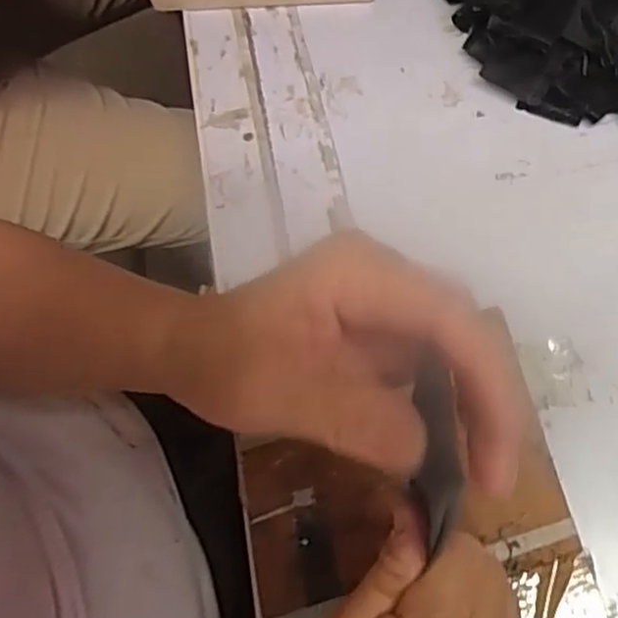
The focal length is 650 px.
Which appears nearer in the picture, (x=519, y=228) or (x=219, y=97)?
(x=519, y=228)

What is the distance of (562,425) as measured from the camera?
40.9 centimetres

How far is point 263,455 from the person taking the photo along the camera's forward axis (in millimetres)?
424

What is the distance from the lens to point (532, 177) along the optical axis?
47.6 cm

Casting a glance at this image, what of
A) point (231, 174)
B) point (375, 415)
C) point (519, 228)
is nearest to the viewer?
point (375, 415)

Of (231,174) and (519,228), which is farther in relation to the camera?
(231,174)

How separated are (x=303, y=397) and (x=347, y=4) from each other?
18.32 inches

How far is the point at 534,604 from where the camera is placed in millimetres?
372

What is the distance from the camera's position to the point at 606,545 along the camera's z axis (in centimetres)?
38.8

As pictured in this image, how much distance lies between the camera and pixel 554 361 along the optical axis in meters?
0.42

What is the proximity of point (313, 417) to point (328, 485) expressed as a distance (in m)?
0.23

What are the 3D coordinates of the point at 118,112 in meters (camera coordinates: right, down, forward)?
(-0.171, -0.186, 0.635)

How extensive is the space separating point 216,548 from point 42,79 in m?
0.44

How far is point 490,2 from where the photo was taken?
0.46m

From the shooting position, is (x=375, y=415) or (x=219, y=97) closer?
(x=375, y=415)

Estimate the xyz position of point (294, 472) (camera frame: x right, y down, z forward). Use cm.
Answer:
(-0.3, 9.2, 41.8)

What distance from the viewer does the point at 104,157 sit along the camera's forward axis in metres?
0.62

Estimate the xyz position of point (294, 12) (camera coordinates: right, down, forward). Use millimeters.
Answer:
(-14, -262, 556)

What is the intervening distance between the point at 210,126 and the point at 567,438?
350 millimetres

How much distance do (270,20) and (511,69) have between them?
221 millimetres

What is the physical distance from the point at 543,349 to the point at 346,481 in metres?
0.15

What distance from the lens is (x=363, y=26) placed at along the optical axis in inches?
21.54

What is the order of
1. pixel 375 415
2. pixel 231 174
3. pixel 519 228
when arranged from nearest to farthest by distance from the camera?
pixel 375 415 → pixel 519 228 → pixel 231 174
